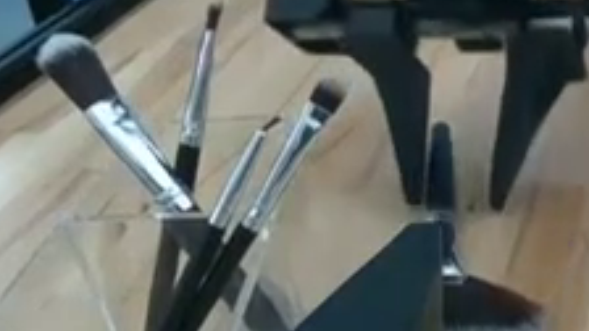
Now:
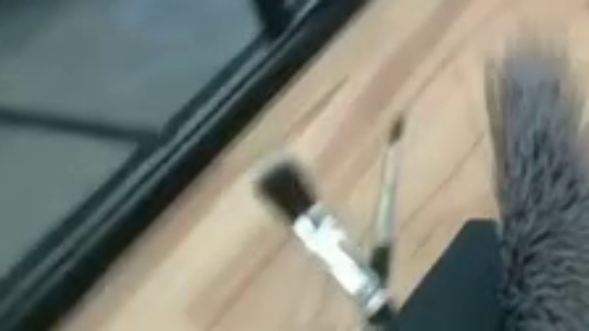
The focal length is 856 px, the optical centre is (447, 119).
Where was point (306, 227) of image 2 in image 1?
[105, 111]
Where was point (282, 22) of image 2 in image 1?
[59, 6]
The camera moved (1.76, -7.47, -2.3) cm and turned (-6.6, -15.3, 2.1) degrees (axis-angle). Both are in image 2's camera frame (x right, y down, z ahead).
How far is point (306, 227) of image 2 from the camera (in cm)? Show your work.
Match in image 1: (105, 111)
Lens distortion: small
With the camera's turn undone = (105, 111) rotated by (6.6, 15.3, -2.1) degrees = (347, 23)
Parallax in y = 23 - 227 = -204 px
Pixels from centre = 23 - 119 = -96 px
Depth = (focal length * move down - pixels from centre * move ahead) / parallax = (856 * (-7.47) - (-96) * (-2.3)) / (-204) = (-6394.32 - 220.8) / (-204) = -6615.12 / (-204) = 32.4 cm
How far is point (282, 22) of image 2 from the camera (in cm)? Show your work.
Match in image 1: (59, 6)
Lens distortion: small
With the camera's turn undone = (59, 6) rotated by (6.6, 15.3, -2.1) degrees = (300, -74)
Parallax in y = -74 - 22 = -96 px
Pixels from centre = -74 - 119 = -193 px
Depth = (focal length * move down - pixels from centre * move ahead) / parallax = (856 * (-7.47) - (-193) * (-2.3)) / (-96) = (-6394.32 - 443.9) / (-96) = -6838.22 / (-96) = 71.2 cm
